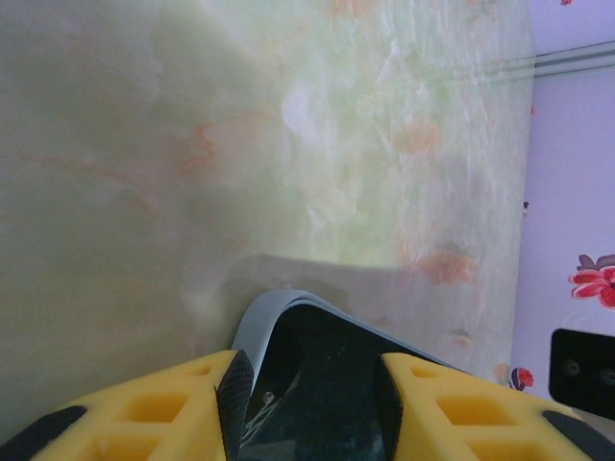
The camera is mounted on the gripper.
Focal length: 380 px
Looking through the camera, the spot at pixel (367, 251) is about 16.9 cm away.
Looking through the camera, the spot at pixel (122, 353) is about 7.9 cm away.
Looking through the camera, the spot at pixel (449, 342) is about 29.6 cm away.
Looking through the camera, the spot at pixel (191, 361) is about 8.3 cm away.
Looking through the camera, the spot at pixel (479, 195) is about 35.2 cm away.
